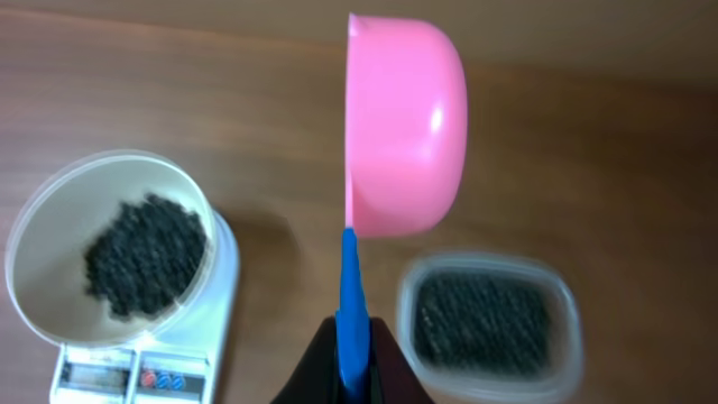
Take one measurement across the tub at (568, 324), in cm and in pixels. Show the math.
Actual size ≈ 16.7 cm
Edge pixels: (397, 328), (580, 328)
Apparent size = 580 - 397 = 183 px
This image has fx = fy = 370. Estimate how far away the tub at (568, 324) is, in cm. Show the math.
Depth = focal length × actual size / apparent size = 370 × 16.7 / 183 = 33.8 cm
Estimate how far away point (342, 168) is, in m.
0.444
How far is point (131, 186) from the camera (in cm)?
36.3
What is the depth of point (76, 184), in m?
0.331
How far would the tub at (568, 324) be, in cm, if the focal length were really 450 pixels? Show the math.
Depth = focal length × actual size / apparent size = 450 × 16.7 / 183 = 41.1 cm
